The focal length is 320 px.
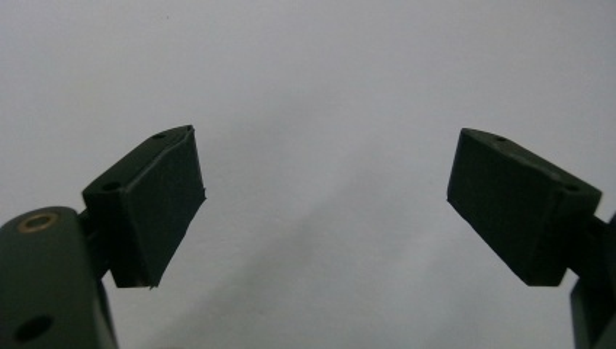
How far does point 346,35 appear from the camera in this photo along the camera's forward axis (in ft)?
0.730

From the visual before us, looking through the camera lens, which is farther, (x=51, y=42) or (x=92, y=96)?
(x=51, y=42)

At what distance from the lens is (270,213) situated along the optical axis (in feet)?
0.518

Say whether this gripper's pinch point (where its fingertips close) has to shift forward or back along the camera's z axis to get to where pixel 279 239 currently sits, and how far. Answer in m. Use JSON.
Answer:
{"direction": "forward", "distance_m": 0.044}

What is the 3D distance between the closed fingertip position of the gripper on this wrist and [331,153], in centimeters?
6.9

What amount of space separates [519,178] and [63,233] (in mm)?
102

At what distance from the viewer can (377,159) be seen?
0.572 ft

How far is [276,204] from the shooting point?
0.160m

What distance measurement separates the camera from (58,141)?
0.577ft

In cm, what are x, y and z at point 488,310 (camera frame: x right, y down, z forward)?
(8.0, 6.0, 13.8)

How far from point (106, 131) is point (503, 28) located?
10.82 inches

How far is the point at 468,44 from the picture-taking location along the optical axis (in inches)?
8.65

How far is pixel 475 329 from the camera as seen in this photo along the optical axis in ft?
0.440

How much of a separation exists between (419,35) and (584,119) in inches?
4.55

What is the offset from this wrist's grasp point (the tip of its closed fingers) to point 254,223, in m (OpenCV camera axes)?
(-0.031, 0.028, 0.048)

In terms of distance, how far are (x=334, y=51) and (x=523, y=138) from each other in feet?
0.422

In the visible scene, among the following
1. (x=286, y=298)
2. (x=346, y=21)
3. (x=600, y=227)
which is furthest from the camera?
(x=346, y=21)

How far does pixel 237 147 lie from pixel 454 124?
0.417ft

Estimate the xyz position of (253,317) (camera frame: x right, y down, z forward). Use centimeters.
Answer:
(-2.3, 6.1, 13.5)

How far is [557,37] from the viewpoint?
22.4cm

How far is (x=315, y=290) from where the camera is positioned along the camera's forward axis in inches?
5.54

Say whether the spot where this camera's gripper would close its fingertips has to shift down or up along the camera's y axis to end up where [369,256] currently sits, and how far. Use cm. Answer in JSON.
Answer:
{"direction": "down", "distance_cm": 4.3}

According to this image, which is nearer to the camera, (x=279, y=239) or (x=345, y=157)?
(x=279, y=239)

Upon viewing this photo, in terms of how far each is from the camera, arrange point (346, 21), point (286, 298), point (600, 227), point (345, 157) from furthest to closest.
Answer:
1. point (346, 21)
2. point (345, 157)
3. point (286, 298)
4. point (600, 227)

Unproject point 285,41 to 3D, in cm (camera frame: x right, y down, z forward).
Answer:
(-1.6, -9.3, 21.9)

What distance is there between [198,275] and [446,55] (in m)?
0.205

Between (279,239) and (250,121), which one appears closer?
(279,239)
